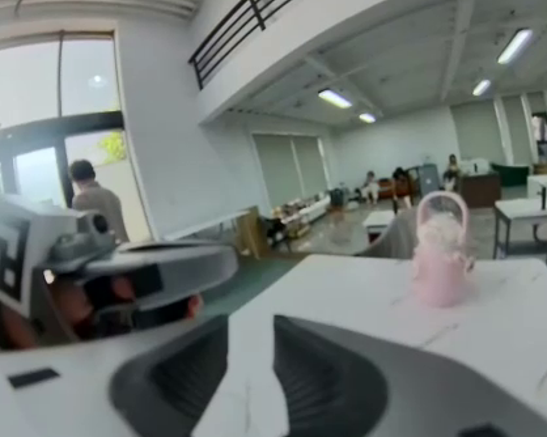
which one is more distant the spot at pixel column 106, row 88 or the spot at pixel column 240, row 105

spot at pixel column 240, row 105

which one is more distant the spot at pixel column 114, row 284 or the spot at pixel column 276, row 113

spot at pixel column 276, row 113

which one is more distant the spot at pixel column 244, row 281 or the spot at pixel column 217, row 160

spot at pixel column 217, row 160

